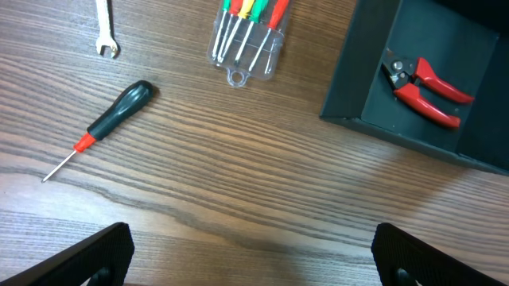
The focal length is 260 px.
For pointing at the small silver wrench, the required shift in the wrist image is up.
